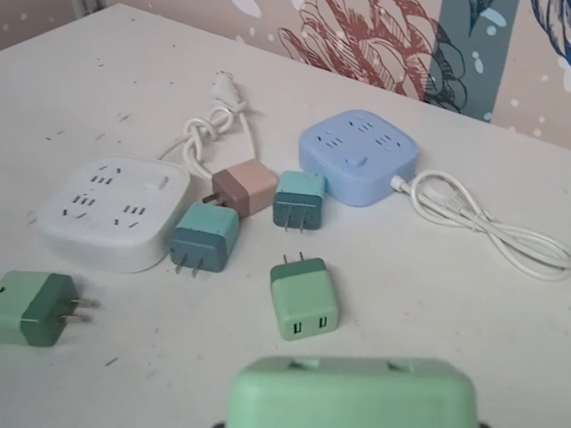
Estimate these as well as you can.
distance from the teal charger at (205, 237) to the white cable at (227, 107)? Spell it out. Twenty-two centimetres.
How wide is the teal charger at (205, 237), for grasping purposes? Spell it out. Five centimetres.
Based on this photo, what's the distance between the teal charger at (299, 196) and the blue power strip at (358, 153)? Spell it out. Eight centimetres.
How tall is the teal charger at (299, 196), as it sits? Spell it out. Three centimetres.
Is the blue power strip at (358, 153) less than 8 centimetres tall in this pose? Yes.
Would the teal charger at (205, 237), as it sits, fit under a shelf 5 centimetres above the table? Yes.
